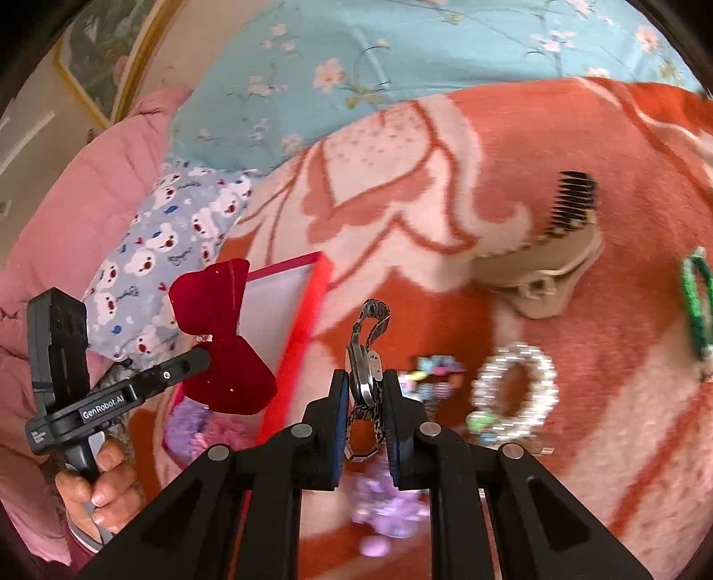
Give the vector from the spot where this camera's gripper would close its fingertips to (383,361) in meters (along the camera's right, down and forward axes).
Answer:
(0.018, 0.008, 0.095)

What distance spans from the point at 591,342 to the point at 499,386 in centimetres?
6.9

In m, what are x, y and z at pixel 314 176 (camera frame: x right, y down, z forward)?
(-0.083, -0.234, 0.447)

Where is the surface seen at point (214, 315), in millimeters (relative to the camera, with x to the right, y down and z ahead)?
(-119, 6, 200)

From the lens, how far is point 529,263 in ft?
0.53

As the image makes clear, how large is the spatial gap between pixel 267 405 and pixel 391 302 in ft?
0.47

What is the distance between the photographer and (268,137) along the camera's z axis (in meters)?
0.48

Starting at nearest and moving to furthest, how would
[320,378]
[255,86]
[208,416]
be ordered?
[320,378] < [208,416] < [255,86]

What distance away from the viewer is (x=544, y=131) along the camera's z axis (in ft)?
0.73

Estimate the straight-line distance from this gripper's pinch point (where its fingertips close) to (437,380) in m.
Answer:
0.09

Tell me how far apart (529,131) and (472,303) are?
0.24 meters

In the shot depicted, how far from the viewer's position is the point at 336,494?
0.17 meters

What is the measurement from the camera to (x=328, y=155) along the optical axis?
42.6 centimetres

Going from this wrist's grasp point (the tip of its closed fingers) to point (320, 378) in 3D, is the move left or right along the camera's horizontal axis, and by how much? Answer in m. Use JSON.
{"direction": "left", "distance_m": 0.039}

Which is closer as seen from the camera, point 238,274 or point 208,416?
point 238,274

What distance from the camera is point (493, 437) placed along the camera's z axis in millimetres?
133

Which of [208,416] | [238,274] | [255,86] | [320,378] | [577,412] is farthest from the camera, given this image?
[255,86]

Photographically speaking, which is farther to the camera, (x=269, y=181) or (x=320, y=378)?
(x=269, y=181)

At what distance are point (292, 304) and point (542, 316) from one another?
0.26 meters

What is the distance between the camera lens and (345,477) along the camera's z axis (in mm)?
182

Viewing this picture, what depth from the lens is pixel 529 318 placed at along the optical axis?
0.561 feet

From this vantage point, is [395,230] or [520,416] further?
[395,230]

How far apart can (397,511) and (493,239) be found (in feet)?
0.77

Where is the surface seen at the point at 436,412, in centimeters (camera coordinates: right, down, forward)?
(5.5, 7.5, 18.3)

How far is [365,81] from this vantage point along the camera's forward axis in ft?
1.10

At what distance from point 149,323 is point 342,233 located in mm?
427

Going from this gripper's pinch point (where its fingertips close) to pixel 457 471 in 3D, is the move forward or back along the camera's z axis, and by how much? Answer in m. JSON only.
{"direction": "back", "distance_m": 0.071}
